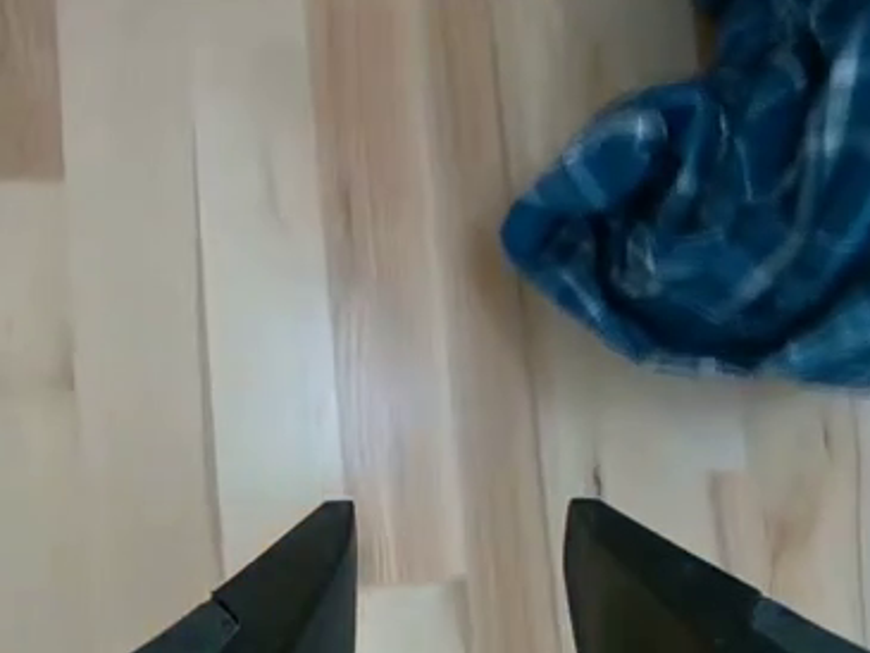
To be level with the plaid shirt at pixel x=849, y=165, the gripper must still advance 12.9 centimeters.
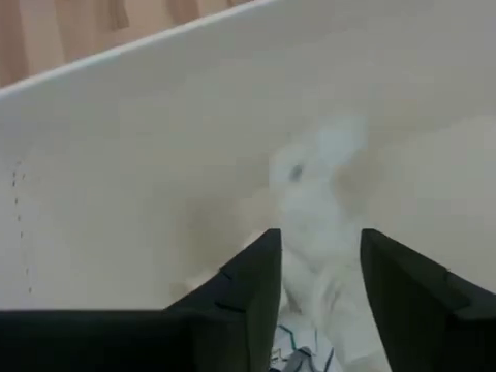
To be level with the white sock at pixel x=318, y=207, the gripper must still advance 18.3 centimeters.
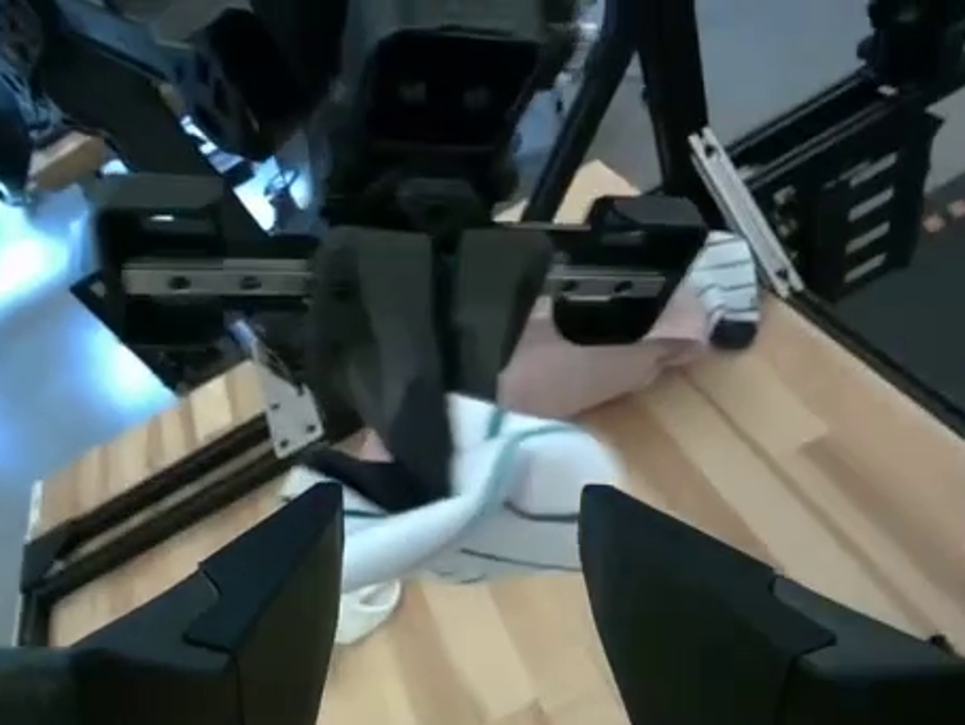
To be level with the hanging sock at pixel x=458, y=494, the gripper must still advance 4.3 centimeters.
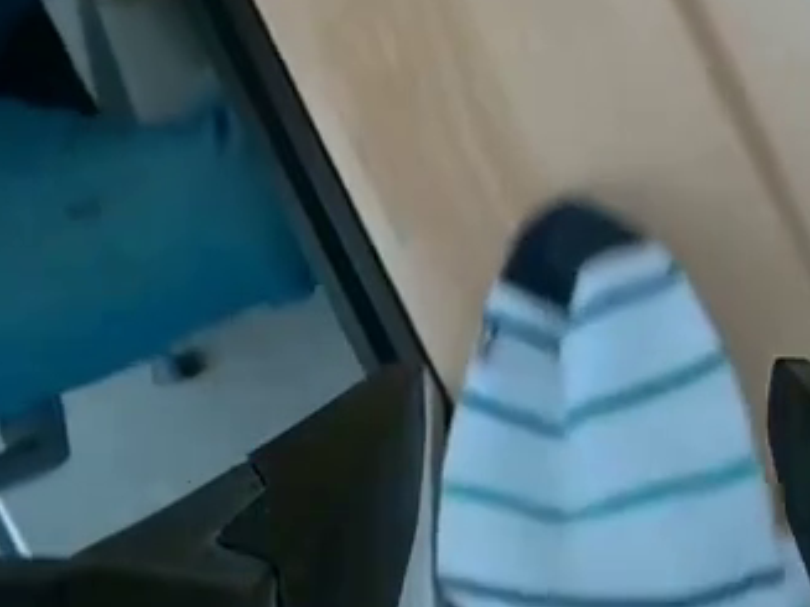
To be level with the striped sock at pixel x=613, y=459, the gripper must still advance 4.3 centimeters.
